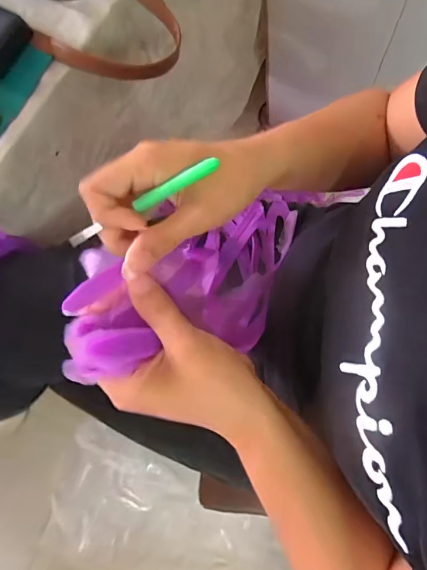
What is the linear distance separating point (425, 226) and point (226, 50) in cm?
57.6

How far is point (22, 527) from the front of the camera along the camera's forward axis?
4.750ft

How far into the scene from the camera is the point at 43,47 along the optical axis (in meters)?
0.405

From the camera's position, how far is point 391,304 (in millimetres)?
226

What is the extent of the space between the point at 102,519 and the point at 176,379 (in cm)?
63.8

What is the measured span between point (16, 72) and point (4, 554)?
149.7 cm

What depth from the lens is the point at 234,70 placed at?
716mm

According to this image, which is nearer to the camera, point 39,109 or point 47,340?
point 39,109

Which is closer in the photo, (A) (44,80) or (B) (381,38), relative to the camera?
(A) (44,80)

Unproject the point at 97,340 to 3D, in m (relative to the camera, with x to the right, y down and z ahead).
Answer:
(-0.062, 0.029, 0.233)

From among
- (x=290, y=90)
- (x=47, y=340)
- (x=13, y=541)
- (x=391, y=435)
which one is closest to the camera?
(x=391, y=435)

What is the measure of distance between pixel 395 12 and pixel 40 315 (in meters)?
0.747

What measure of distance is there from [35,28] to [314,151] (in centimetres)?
34.7

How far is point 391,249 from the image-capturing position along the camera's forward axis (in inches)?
9.01

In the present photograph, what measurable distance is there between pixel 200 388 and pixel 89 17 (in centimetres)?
39.6

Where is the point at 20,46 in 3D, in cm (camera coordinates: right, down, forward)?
(-19.4, -24.7, 40.3)

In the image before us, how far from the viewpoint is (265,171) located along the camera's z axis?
0.262 meters

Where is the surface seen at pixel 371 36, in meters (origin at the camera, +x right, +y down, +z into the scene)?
(0.311, -0.487, 0.669)

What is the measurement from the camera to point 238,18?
25.20 inches

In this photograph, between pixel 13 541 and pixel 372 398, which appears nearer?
pixel 372 398

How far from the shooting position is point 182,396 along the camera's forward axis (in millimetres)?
244

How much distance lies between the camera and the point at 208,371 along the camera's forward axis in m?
0.244

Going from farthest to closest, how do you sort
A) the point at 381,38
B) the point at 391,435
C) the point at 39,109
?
the point at 381,38 → the point at 39,109 → the point at 391,435
